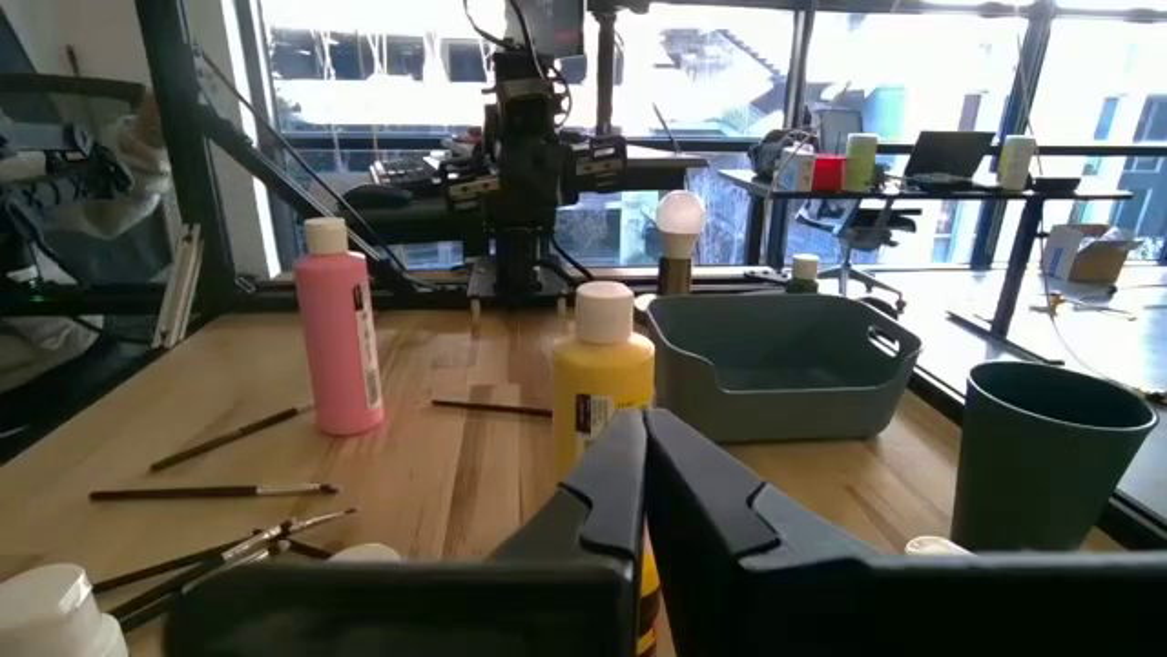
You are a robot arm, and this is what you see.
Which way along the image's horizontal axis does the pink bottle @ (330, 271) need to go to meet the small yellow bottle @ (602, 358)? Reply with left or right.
Right
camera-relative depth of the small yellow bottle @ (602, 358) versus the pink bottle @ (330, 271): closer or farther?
Closer
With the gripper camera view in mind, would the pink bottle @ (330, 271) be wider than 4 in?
No
